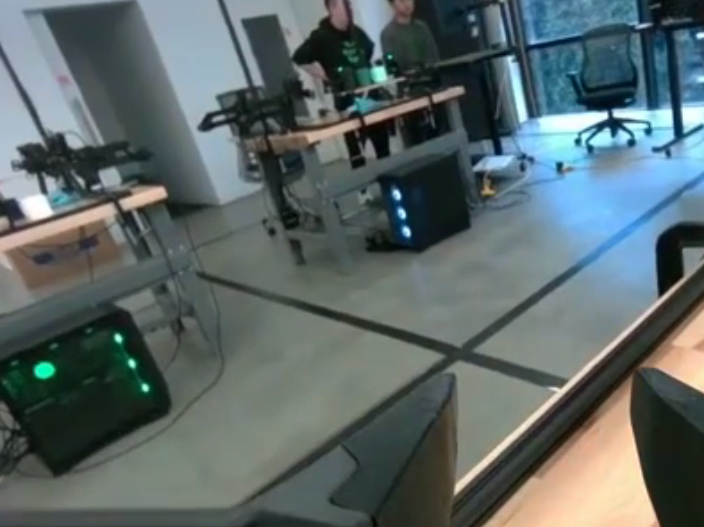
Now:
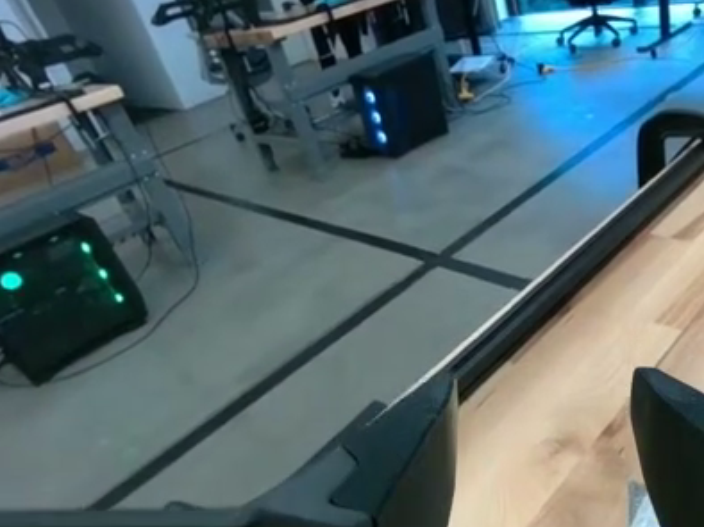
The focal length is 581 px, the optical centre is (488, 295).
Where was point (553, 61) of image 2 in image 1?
[571, 160]
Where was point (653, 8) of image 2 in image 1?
[666, 110]
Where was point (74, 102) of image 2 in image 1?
[121, 202]
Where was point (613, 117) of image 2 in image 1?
[631, 213]
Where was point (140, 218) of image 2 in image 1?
[171, 310]
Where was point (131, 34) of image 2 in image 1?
[178, 138]
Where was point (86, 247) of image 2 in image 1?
[119, 338]
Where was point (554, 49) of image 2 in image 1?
[573, 148]
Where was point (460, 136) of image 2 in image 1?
[481, 231]
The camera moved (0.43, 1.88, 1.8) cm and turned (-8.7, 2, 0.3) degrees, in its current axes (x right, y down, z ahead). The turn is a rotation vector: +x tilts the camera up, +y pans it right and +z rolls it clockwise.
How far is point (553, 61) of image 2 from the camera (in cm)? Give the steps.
Match in image 1: (571, 160)
Lens distortion: small
Corrected for the turn = (571, 160) rotated by (8.7, -2, -0.3) degrees = (553, 63)
Shift in y = 63 - 61 = 2 px, too small to triangulate
Depth by eye ~ 450.1 cm
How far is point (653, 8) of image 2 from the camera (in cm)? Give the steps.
Match in image 1: (666, 110)
Lens distortion: small
Corrected for the turn = (666, 110) rotated by (8.7, -2, -0.3) degrees = (653, 9)
Shift in y = 9 - 8 = 1 px, too small to triangulate
Depth by eye ~ 491.2 cm
